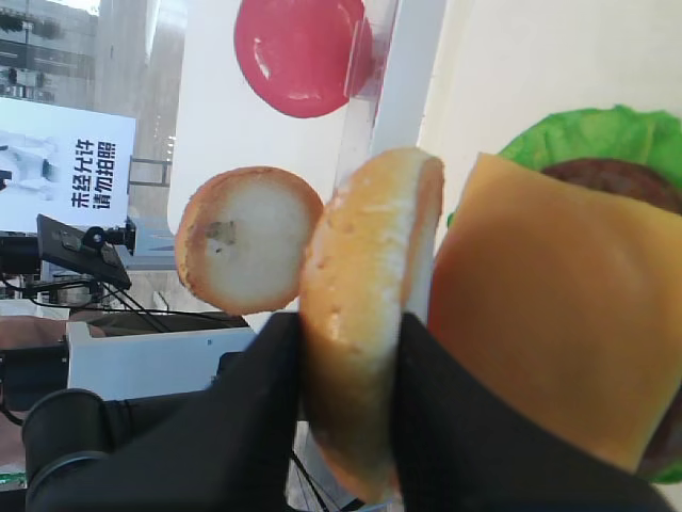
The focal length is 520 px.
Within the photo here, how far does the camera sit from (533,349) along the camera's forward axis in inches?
5.83

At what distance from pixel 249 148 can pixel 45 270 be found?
1.125 meters

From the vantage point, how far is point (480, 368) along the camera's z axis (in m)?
0.161

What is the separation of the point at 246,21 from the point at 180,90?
416 mm

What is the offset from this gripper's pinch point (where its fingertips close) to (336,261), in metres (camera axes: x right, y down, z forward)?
(-0.001, -0.020, -0.014)

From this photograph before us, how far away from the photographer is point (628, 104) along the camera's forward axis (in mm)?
186

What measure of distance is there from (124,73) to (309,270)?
206.49 inches

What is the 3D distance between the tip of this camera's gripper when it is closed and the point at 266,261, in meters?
0.201

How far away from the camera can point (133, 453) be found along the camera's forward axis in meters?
0.066

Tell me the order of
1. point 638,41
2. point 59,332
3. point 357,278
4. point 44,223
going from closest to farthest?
point 357,278 < point 638,41 < point 59,332 < point 44,223

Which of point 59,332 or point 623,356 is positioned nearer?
point 623,356

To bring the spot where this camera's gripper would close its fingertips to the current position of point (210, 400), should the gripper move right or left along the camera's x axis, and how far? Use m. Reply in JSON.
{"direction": "left", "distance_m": 0.020}

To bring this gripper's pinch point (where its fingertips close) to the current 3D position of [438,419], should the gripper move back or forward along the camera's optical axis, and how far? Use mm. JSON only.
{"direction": "back", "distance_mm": 48}

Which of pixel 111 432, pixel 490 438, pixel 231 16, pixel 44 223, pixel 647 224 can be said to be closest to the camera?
pixel 490 438

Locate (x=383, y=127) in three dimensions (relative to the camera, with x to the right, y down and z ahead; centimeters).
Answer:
(2.0, -5.8, 27.0)

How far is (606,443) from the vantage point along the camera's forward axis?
13.1 centimetres

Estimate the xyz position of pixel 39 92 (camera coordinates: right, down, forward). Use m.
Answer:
(-2.854, -1.382, 4.924)

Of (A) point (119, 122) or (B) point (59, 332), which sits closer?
(B) point (59, 332)

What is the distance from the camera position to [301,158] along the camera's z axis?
0.399 m

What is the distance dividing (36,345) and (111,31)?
4.989 metres

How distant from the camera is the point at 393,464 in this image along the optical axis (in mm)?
111

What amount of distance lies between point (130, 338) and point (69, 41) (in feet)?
16.652

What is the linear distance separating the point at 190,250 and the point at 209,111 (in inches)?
12.25

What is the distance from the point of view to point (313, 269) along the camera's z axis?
112 millimetres

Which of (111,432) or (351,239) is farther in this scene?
(111,432)

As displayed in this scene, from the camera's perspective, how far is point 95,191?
95.59 inches

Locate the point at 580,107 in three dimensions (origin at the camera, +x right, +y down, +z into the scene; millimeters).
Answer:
(91, -51, 202)
